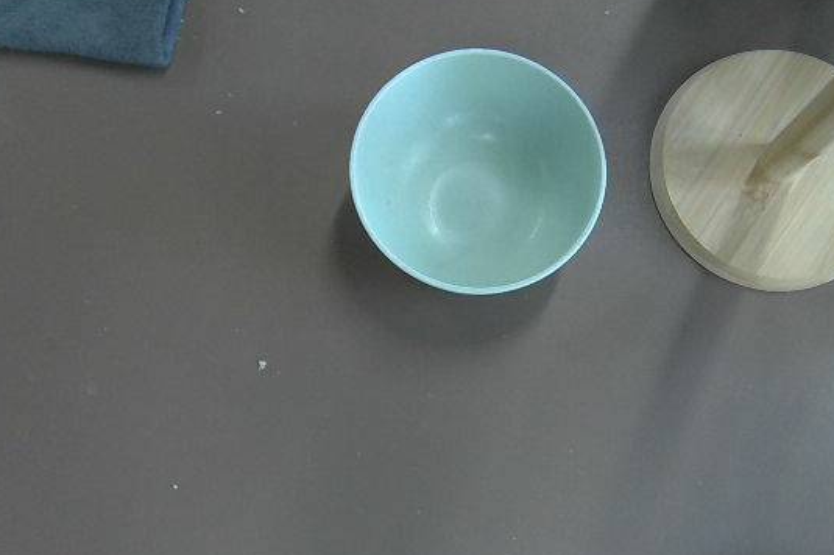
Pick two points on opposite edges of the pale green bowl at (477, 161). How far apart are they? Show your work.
Real size: about 13.3 cm
Edge pixels: (351, 172), (605, 172)
Size in the image = 605 - 351 = 254 px
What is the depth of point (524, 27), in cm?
45.0
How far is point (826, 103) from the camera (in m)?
0.348
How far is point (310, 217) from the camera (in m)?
0.427
